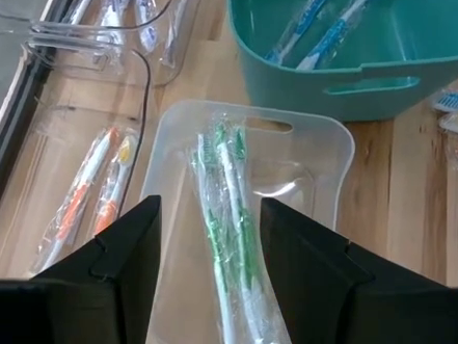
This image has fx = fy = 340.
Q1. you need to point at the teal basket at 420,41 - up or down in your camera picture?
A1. Up.

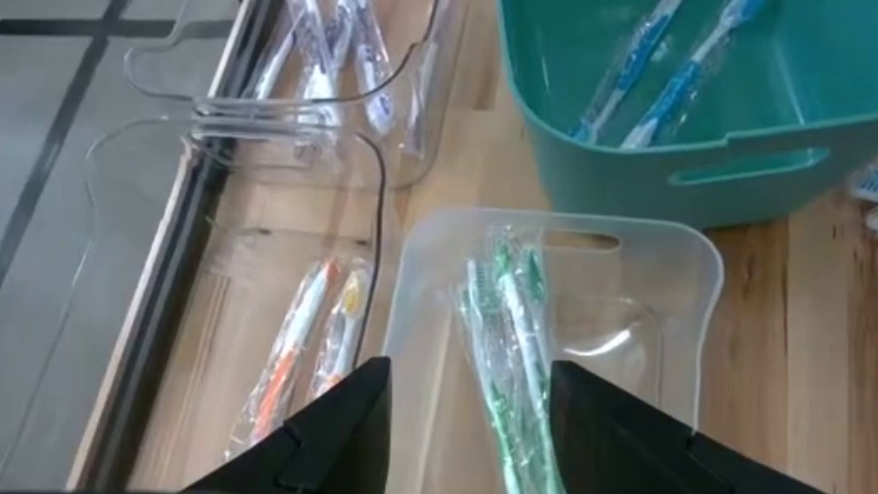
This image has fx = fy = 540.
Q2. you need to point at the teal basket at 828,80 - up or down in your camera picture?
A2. Up.

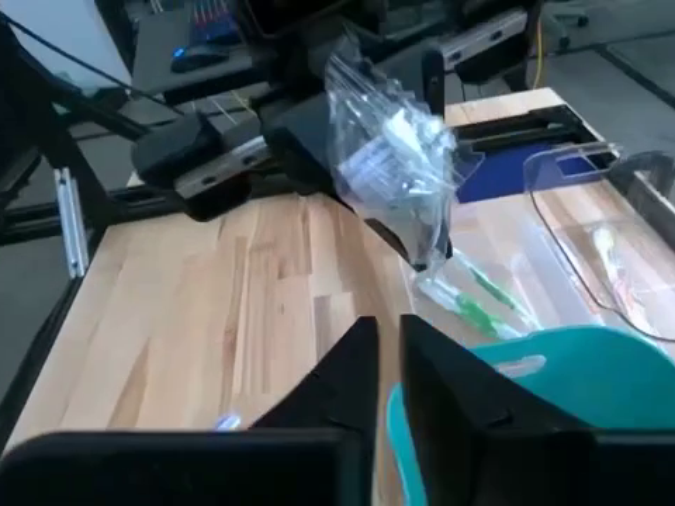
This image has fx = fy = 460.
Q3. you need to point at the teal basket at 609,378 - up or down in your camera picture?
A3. Down.

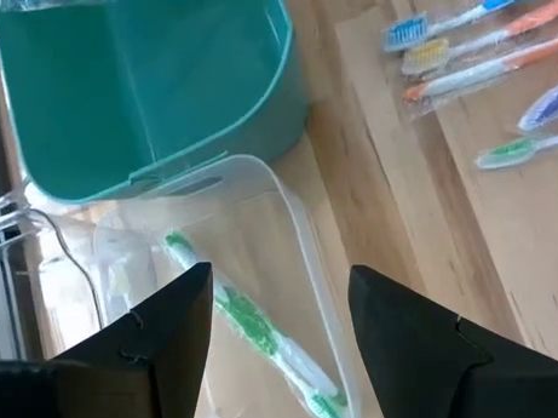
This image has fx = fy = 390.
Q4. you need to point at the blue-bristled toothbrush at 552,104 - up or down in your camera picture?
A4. Up.

